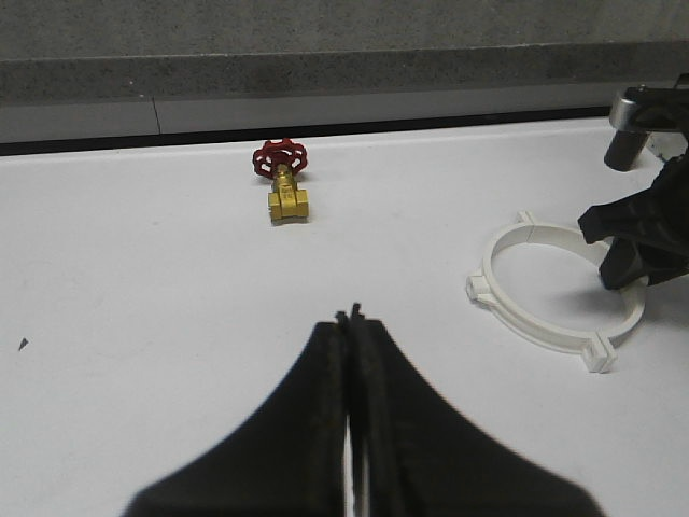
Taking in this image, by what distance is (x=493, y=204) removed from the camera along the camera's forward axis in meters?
0.50

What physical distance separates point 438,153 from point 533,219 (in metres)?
0.14

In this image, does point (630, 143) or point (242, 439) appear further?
point (630, 143)

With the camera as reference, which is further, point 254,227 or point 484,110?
point 484,110

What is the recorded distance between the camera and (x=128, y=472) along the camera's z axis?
12.27 inches

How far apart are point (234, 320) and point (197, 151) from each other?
0.722 feet

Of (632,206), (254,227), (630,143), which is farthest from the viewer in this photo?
(630,143)

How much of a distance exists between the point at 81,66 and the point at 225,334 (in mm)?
278

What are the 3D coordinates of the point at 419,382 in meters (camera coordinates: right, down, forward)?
(0.013, 0.025, 0.091)

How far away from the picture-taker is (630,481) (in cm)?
32.1

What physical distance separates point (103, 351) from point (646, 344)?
392 millimetres

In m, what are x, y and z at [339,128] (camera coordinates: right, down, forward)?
(-0.006, -0.116, 0.578)

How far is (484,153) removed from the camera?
1.848 feet

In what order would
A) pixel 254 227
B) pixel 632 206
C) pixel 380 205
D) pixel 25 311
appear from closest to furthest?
pixel 632 206 → pixel 25 311 → pixel 254 227 → pixel 380 205

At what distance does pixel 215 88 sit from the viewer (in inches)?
20.09

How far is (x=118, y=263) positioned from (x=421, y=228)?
0.26 metres

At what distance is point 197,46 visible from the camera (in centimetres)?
49.2

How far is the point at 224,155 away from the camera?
0.54 m

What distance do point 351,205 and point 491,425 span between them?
9.10 inches

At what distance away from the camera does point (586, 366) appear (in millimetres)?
379

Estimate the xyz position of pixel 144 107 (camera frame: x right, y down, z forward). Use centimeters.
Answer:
(-19.5, -12.4, 51.6)

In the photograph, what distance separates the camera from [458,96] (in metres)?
0.58
